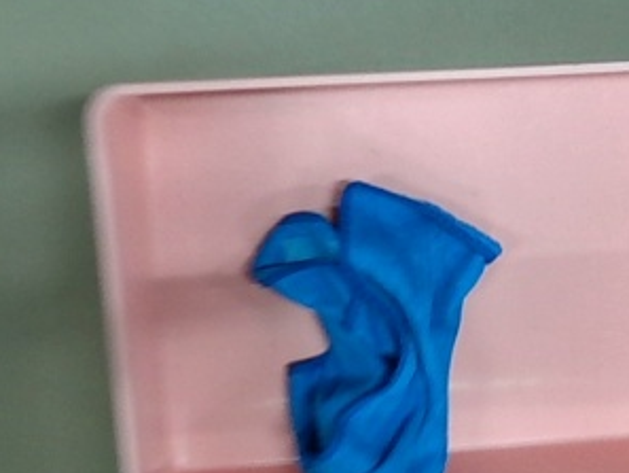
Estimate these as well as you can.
**What's the range from the camera to pixel (627, 448)?**
48.8 cm

**What's the distance from my viewpoint to pixel (286, 251)?**
43.2 cm

**How far does the camera sit from the rag at (375, 365)?**
42.8 cm

**What depth would a depth sensor at the camera report for pixel (388, 336)?**
42.8 cm

**Say the depth of pixel (28, 448).**
45.5 cm

**What's the camera depth reading for pixel (178, 306)?**
44.6 cm

**What's the camera depth reading for pixel (452, 132)?**
43.6 cm

